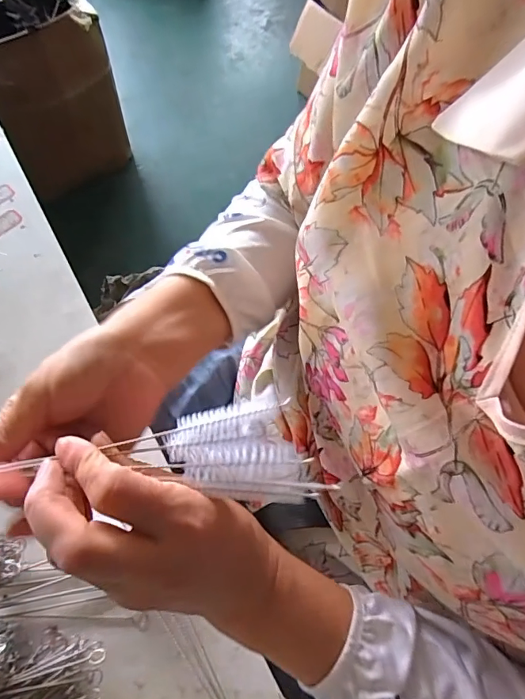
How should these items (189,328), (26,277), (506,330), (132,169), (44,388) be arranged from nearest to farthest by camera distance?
(506,330), (44,388), (189,328), (26,277), (132,169)

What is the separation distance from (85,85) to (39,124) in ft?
0.536

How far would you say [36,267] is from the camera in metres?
0.423

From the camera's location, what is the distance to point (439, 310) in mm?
211

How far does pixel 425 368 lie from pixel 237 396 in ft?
0.732

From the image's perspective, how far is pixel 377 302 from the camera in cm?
21.8

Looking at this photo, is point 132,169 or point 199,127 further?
point 199,127

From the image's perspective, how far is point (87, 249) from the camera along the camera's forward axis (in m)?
1.470

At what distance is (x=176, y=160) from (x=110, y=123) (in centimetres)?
32.3

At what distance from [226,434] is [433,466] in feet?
0.304

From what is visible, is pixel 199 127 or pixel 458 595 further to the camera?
pixel 199 127

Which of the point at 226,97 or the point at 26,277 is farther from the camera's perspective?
the point at 226,97

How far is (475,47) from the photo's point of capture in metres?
0.184

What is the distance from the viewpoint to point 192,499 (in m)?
0.194

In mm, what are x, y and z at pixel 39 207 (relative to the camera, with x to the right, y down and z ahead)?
(-244, -155, 450)

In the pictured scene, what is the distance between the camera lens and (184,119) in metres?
1.670

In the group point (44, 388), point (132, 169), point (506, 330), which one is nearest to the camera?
point (506, 330)

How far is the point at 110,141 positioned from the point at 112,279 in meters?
0.646

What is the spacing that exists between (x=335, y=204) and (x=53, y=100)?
3.967 feet

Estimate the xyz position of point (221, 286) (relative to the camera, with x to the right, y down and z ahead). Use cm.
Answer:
(-2.9, -4.1, 28.6)

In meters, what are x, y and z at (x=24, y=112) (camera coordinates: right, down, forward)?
(-0.627, -0.621, 1.082)

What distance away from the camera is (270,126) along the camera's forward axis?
170.9cm

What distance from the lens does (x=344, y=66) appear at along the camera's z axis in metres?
0.238
